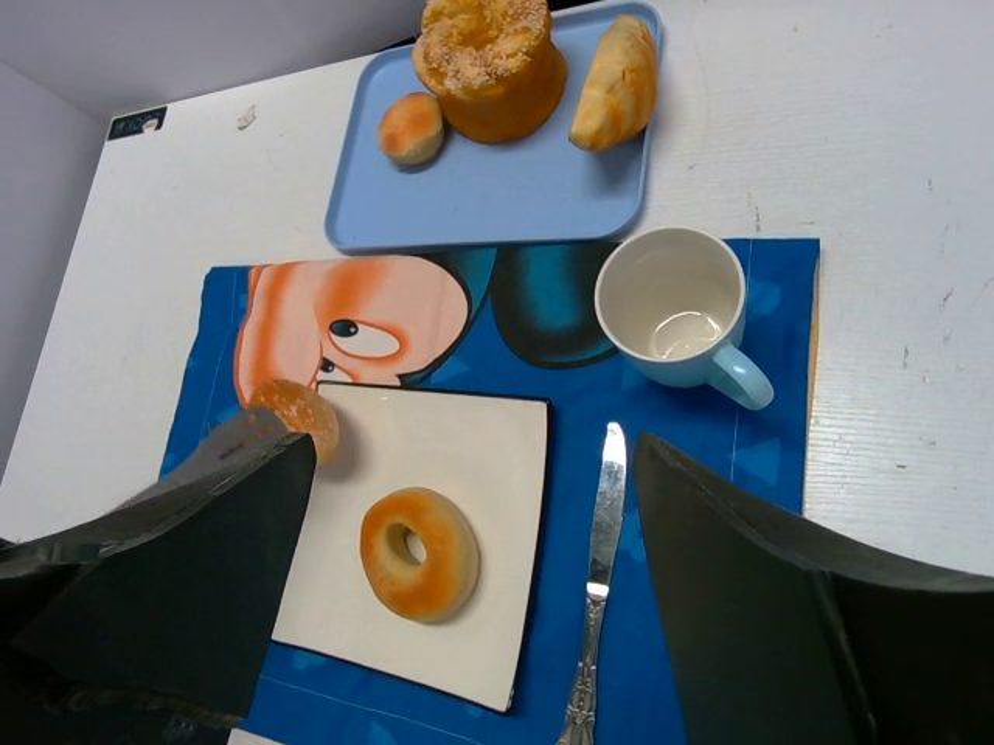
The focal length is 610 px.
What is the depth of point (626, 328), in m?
0.387
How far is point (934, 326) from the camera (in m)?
0.371
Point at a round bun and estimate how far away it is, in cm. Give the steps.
Position in the image: (426, 590)
Endpoints: (390, 496), (450, 615)
Size in the image = √((450 - 390)² + (615 - 496)²) = 133 px
True size ≈ 9.4 cm
Depth = focal length × true size / size in the image = 610 × 9.4 / 133 = 43.1 cm
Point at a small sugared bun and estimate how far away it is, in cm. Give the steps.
Position in the image: (302, 407)
Endpoints: (288, 429), (318, 394)
Size in the image = √((318 - 288)² + (429 - 394)²) = 46 px
True size ≈ 3.7 cm
Depth = focal length × true size / size in the image = 610 × 3.7 / 46 = 49.1 cm
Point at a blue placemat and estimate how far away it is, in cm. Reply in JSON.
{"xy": [530, 340], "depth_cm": 47.7}
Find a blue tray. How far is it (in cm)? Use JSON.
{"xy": [536, 190], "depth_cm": 51.2}
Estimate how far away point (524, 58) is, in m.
0.462
